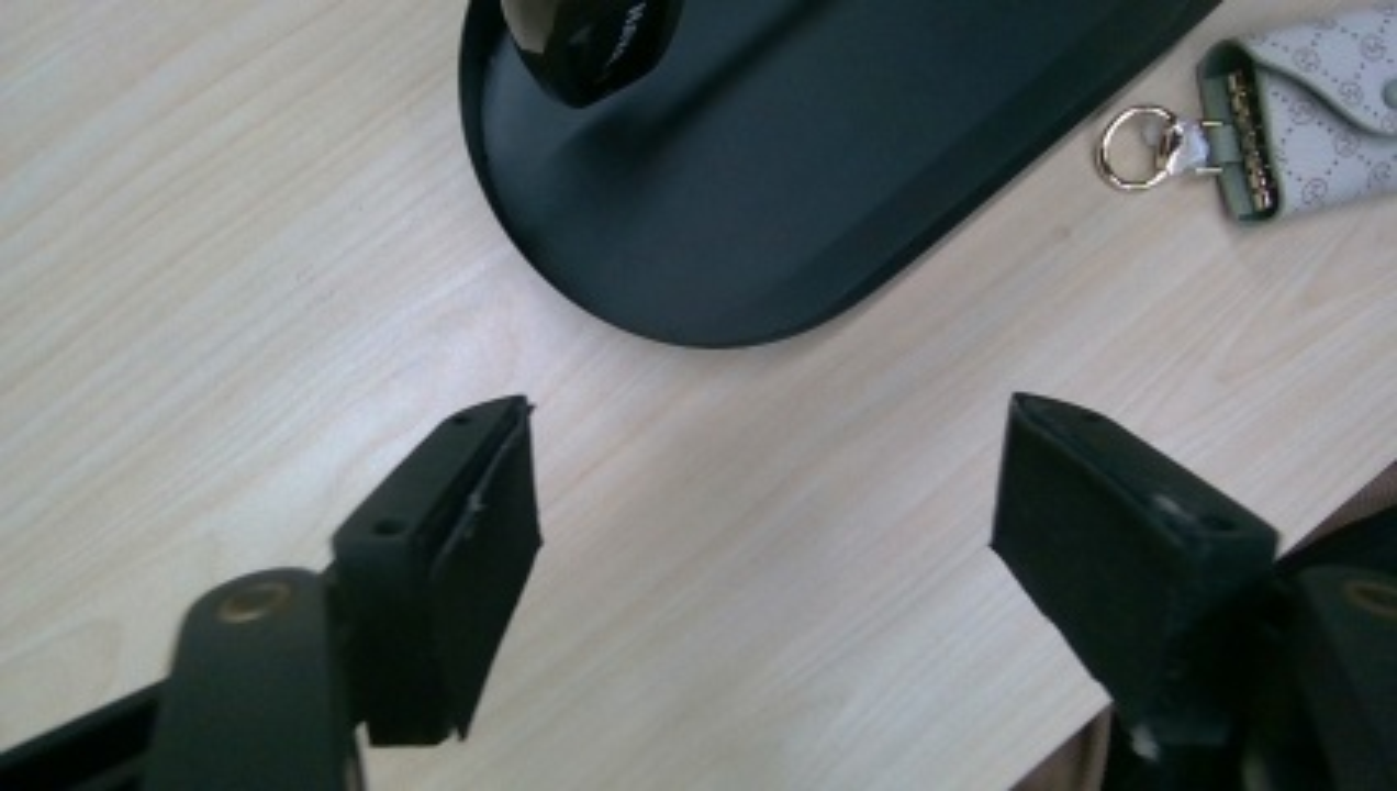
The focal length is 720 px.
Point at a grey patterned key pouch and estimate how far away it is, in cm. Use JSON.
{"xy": [1293, 140], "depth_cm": 23.9}
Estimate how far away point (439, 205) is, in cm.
23.4
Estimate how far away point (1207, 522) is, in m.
0.07
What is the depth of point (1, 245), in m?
0.22
